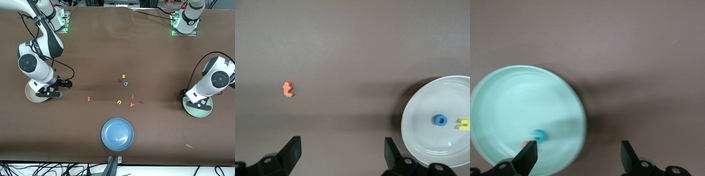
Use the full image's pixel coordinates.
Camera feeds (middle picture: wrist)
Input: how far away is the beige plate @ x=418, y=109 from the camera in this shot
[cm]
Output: 29.9 cm
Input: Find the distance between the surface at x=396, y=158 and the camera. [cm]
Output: 11.3 cm
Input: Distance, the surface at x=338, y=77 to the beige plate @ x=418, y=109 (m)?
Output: 0.182 m
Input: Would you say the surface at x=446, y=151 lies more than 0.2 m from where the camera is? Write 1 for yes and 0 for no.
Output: 1
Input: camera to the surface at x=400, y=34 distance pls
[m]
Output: 0.278 m
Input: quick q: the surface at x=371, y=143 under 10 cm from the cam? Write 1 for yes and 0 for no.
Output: 0
